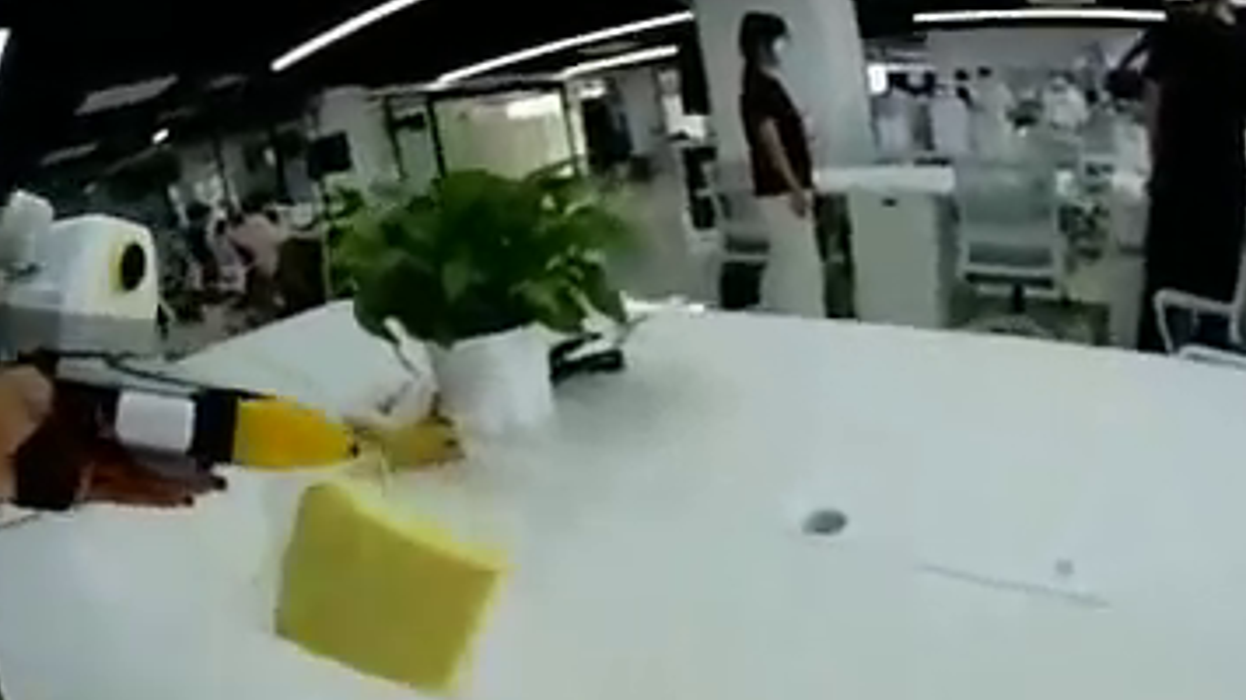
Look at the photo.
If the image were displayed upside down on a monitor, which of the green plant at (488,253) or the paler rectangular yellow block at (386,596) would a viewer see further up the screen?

the paler rectangular yellow block

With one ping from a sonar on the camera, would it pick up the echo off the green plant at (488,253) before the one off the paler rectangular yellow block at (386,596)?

no

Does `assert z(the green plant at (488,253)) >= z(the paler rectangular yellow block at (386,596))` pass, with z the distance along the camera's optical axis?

yes

